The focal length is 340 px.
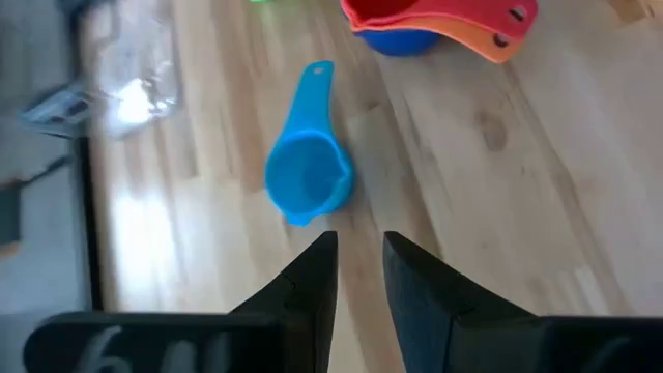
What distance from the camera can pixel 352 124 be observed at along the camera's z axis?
12.06 inches

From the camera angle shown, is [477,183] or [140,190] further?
[140,190]

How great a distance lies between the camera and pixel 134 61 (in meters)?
0.452

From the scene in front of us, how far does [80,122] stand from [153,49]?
0.519 feet

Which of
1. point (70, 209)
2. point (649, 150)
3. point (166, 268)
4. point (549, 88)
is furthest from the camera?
point (70, 209)

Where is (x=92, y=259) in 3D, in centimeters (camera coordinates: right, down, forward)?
(-31.2, 9.1, 43.0)

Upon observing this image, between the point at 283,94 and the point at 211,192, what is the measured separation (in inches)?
5.17

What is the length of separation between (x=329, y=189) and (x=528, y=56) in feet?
0.623

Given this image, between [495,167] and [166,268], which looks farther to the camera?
[166,268]

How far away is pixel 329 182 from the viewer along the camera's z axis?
0.307m

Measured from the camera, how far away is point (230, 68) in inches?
14.87

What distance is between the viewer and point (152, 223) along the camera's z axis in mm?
400

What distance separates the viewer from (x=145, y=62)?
441 millimetres

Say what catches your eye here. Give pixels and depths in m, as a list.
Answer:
- orange cup (471, 29): 0.214 m

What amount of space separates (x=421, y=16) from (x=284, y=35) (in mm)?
177

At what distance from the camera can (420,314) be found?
0.075 m

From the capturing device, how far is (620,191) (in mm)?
220

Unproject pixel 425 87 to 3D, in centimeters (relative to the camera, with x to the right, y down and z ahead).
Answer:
(7.7, -8.6, 28.2)
